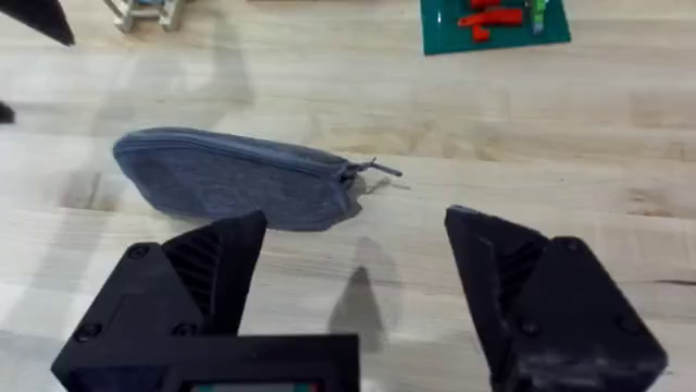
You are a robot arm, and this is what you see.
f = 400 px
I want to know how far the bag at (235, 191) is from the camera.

Approx. 0.379 m.

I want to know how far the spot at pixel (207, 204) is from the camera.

Approx. 0.391 m.

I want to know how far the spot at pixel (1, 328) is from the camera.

Approx. 0.417 m.

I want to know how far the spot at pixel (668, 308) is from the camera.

Approx. 0.335 m.

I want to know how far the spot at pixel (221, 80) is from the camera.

Approx. 0.494 m.

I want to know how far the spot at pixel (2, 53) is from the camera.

Approx. 0.569 m.

